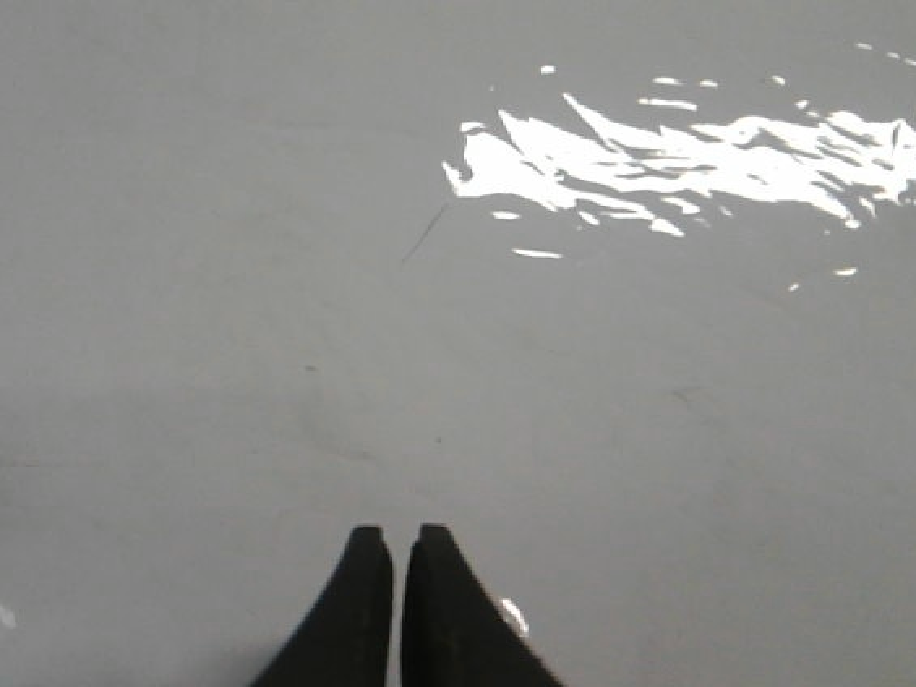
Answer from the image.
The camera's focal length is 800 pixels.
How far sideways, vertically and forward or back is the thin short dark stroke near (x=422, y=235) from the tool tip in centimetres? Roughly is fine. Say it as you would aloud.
right one centimetre / up four centimetres / forward seven centimetres
